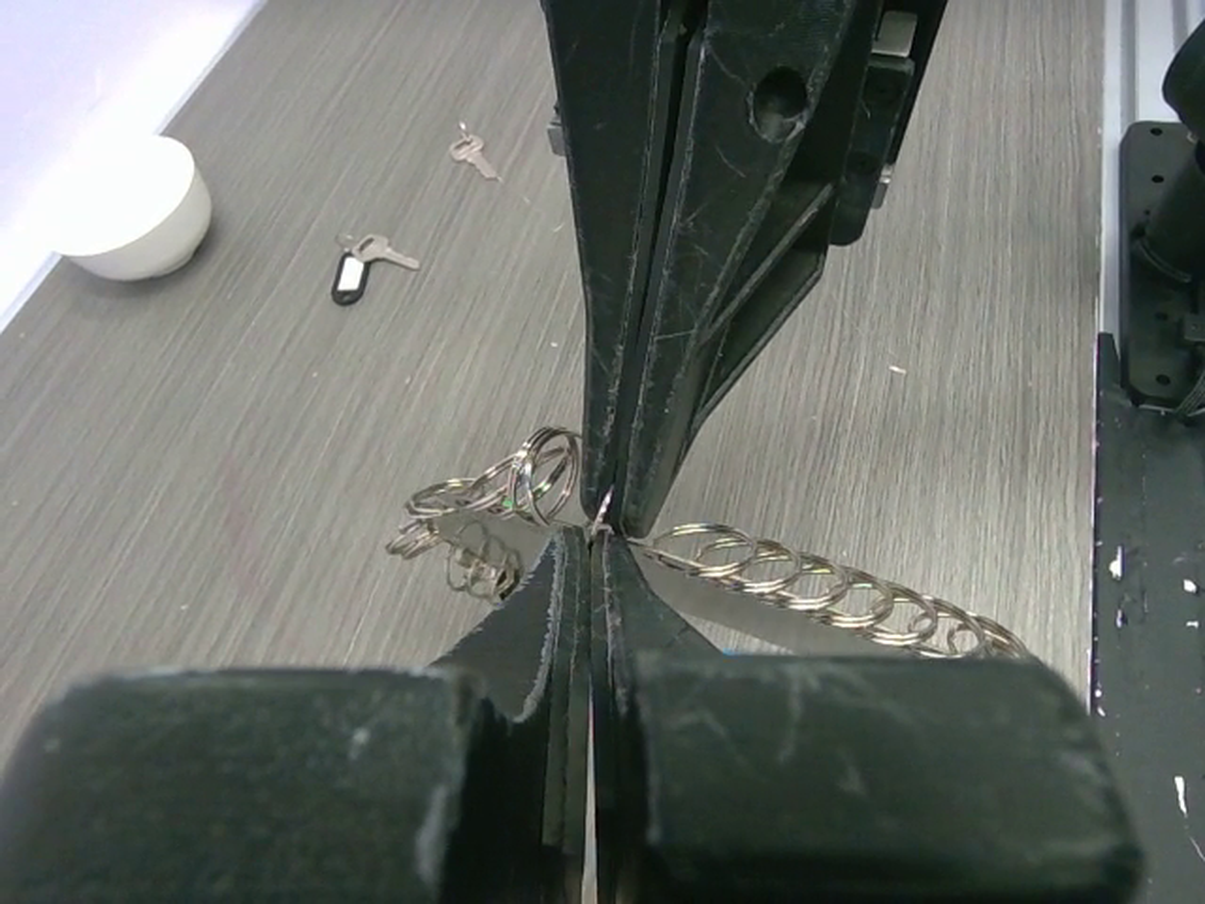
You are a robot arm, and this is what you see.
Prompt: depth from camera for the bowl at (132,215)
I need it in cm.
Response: 50.8 centimetres

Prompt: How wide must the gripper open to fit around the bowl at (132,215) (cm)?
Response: 11.0 centimetres

